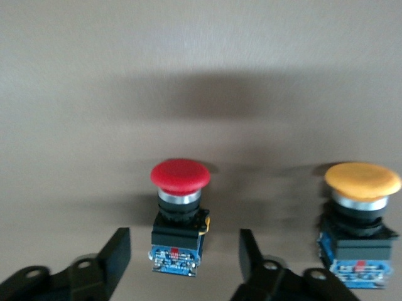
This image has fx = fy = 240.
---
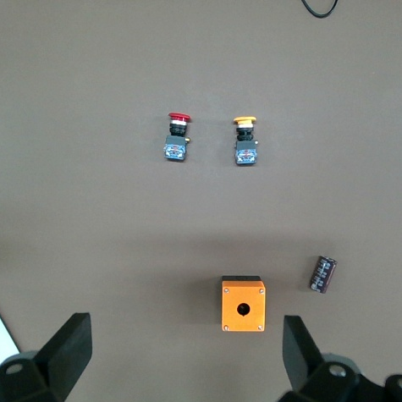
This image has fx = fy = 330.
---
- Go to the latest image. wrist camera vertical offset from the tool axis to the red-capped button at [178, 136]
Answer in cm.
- Up by 12.8 centimeters
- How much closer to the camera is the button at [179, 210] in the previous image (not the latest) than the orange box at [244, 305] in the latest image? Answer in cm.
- 40.5 centimeters
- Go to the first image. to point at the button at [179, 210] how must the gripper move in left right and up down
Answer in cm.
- Left by 0.5 centimeters, up by 2.0 centimeters
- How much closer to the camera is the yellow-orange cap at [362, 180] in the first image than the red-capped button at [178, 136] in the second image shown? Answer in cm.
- 41.0 centimeters
